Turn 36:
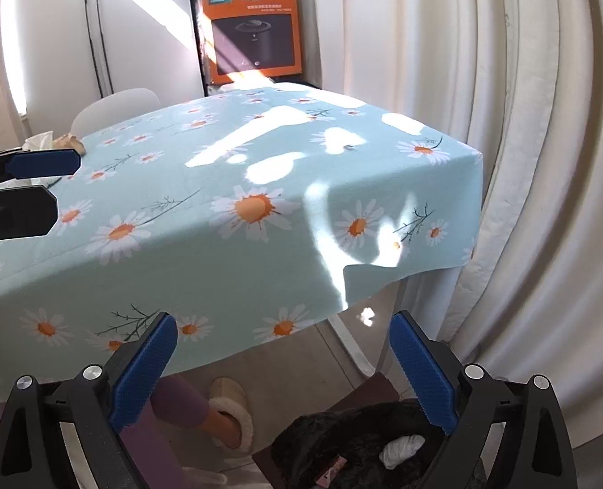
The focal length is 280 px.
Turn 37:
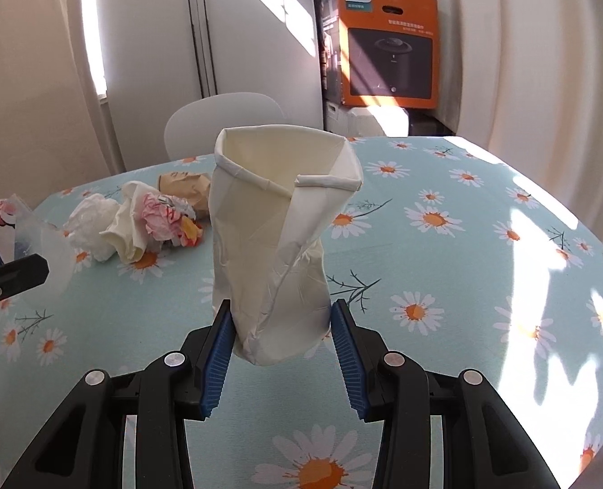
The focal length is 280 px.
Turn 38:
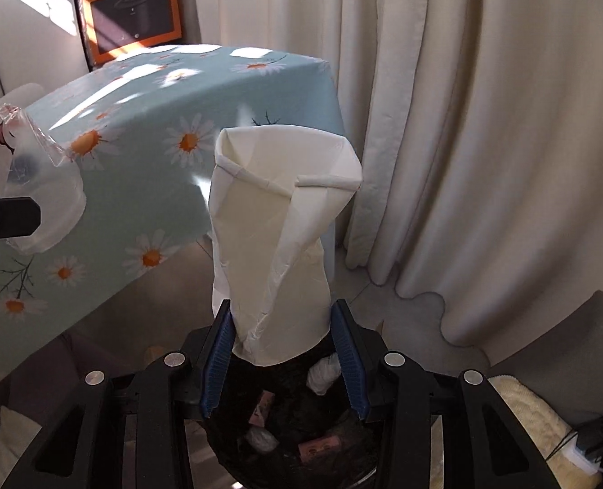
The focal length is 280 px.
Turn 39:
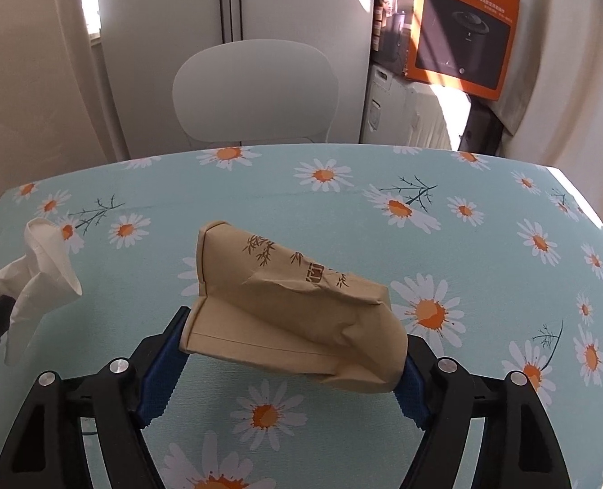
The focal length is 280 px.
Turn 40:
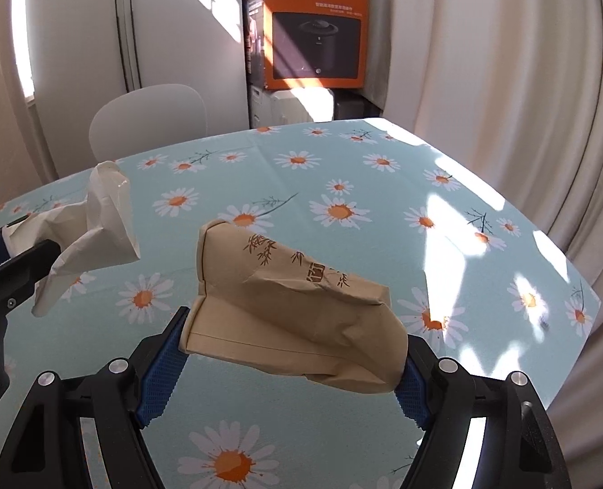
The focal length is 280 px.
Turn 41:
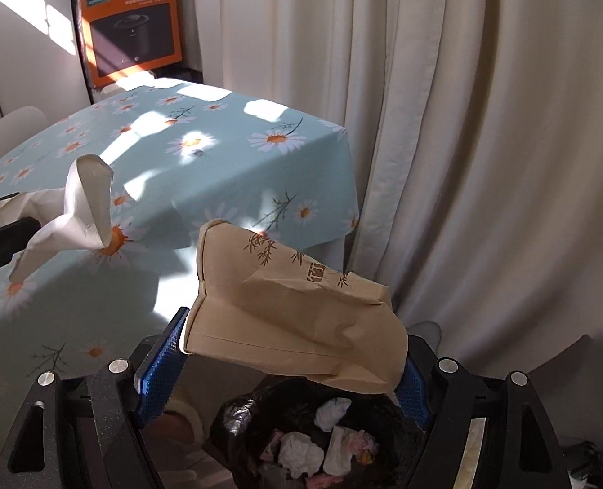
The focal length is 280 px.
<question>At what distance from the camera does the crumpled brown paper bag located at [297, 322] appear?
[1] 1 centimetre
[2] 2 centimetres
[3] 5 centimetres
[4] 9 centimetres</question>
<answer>4</answer>
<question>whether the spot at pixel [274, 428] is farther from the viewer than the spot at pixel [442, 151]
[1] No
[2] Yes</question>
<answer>1</answer>
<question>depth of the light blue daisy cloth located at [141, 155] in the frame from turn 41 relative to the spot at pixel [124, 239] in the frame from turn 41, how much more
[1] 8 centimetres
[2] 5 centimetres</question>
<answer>1</answer>
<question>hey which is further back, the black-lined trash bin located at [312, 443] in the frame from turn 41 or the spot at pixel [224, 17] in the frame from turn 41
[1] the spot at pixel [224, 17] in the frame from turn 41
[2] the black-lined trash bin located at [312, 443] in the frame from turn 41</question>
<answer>1</answer>
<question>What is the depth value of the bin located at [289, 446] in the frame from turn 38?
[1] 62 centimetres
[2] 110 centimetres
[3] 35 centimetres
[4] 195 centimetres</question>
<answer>3</answer>
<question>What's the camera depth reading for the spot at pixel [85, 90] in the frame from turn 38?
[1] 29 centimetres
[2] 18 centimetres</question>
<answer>1</answer>
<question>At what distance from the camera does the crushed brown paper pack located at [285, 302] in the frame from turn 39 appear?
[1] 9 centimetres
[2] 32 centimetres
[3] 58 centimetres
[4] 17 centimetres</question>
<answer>1</answer>
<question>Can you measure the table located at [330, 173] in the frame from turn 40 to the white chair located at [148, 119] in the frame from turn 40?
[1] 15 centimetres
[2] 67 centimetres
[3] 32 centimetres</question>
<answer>2</answer>
